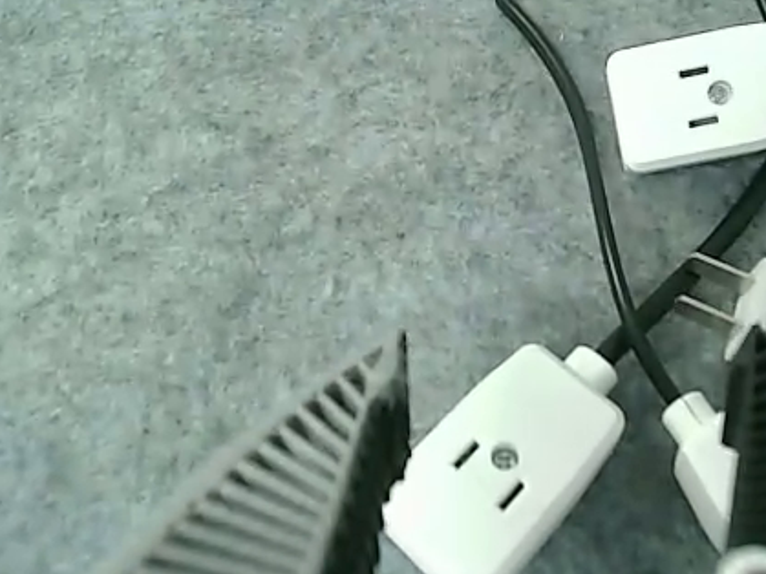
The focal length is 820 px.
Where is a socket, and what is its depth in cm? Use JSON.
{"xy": [503, 476], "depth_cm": 16.3}
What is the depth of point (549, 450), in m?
0.166
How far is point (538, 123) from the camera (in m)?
0.224
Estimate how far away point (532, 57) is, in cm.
23.3
